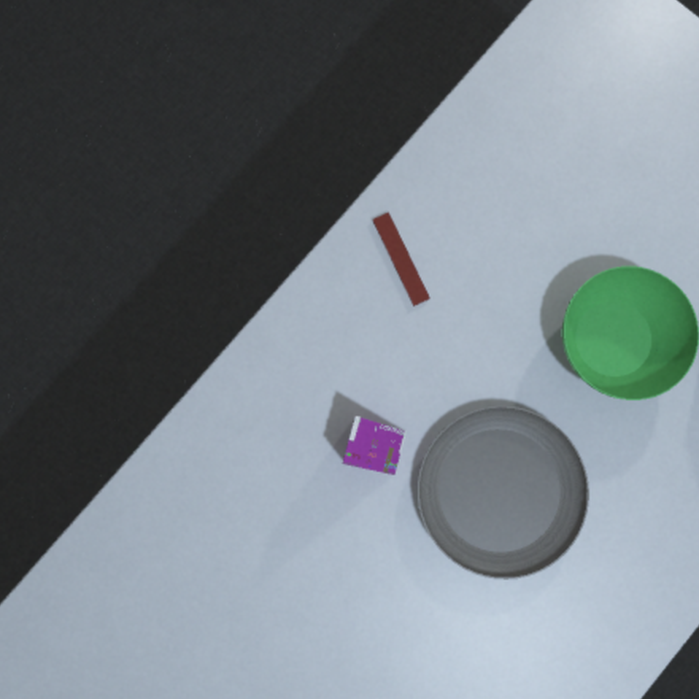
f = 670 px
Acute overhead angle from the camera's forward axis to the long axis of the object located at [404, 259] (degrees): 27
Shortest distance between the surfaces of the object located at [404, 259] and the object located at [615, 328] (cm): 14.7
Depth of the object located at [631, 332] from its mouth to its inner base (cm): 4.8
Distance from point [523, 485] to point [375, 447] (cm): 17.6
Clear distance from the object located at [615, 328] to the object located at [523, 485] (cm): 5.6
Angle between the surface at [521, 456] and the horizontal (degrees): 0
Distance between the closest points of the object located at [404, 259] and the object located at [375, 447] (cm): 14.0
